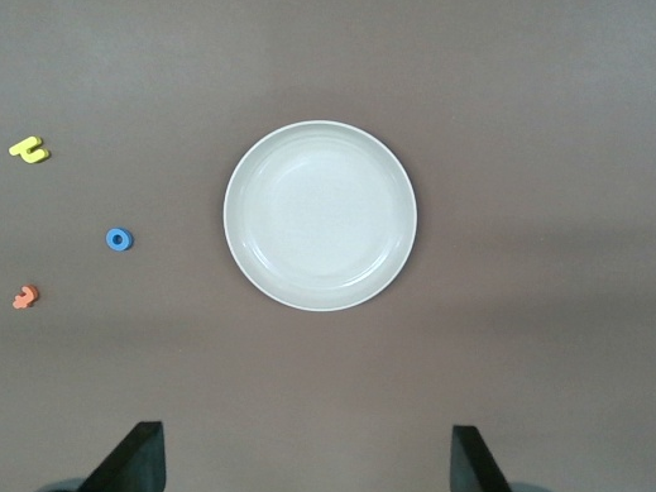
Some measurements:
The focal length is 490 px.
From fingertips to the plate located at [320, 208], what's the distance? (in centimetres) No need to be exact.
It's 37 cm.
